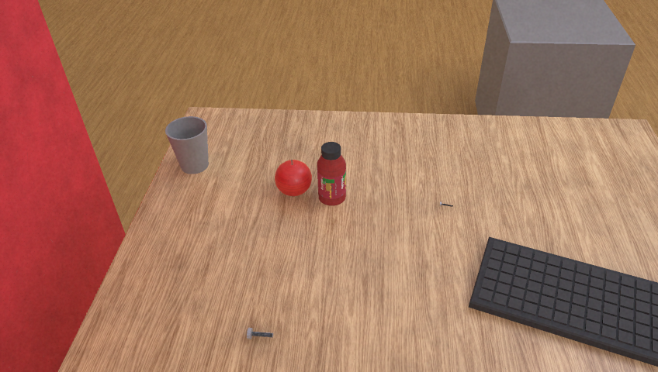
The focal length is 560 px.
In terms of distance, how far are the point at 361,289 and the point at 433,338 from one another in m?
0.119

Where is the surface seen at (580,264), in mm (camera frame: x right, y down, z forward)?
(349, 110, 774)

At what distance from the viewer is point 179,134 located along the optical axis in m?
0.965

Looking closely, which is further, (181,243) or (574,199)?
(574,199)

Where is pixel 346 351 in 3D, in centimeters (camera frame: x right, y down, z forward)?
(2.2, 20.8, 69.7)

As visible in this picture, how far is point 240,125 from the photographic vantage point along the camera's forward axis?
1.076 meters

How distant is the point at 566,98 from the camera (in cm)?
179.2

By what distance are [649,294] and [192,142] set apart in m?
0.708

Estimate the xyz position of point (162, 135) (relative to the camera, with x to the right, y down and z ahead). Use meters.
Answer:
(-0.630, -0.192, 2.105)

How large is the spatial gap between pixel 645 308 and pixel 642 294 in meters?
0.023

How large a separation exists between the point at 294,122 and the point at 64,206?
502 mm

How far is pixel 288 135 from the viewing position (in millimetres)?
1050

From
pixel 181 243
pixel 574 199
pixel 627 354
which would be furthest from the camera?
pixel 574 199

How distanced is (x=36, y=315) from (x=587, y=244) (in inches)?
38.42

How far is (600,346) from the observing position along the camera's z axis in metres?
0.688

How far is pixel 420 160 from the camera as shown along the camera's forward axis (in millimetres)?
983

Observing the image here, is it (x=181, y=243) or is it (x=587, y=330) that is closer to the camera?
(x=587, y=330)

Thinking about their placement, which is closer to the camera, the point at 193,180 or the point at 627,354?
the point at 627,354

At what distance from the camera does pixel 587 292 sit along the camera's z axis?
74.1 cm

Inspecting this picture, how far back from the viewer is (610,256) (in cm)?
80.7

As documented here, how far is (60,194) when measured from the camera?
3.668 feet

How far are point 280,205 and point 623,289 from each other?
509mm

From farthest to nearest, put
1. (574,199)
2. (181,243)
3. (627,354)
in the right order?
(574,199) → (181,243) → (627,354)
